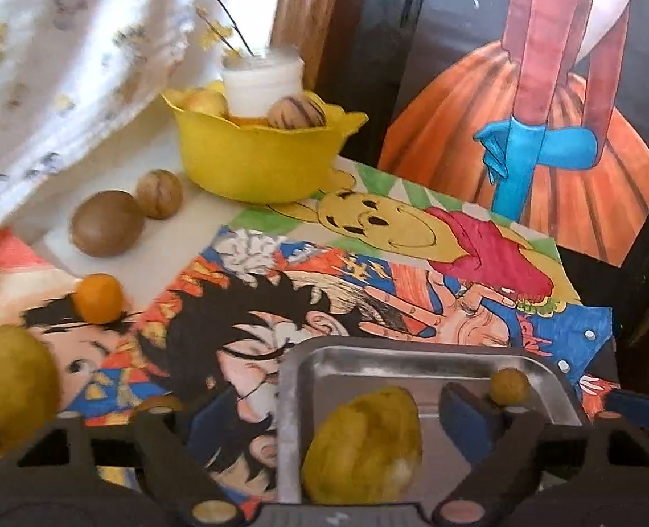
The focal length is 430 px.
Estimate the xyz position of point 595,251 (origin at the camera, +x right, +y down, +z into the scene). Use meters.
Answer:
(0.577, -0.033, 0.774)

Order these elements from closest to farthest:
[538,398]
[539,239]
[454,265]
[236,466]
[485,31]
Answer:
1. [236,466]
2. [538,398]
3. [454,265]
4. [539,239]
5. [485,31]

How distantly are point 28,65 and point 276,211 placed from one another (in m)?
0.28

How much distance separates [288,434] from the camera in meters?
0.20

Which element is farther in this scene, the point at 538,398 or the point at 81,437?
the point at 538,398

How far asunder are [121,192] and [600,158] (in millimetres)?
803

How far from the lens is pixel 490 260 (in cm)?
44.5

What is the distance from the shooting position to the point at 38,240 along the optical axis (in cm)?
29.6

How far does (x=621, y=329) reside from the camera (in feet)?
2.77

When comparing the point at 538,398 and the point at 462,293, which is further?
the point at 462,293

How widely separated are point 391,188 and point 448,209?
0.261 feet

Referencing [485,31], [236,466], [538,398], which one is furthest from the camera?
[485,31]

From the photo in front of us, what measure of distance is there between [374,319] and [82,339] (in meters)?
0.21

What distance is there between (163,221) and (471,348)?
0.934 ft

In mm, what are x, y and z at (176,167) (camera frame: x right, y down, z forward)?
(-171, -112, 463)

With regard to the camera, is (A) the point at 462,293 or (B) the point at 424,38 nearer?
(A) the point at 462,293

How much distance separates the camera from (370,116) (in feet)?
2.44

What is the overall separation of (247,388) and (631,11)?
871mm

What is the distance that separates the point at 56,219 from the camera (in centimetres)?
32.2

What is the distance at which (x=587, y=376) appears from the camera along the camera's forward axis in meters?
0.29

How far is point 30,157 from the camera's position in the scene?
0.26 meters

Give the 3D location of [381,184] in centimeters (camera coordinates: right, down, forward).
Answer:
(7.4, -10.5, 54.7)

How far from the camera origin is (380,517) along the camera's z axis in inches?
2.25
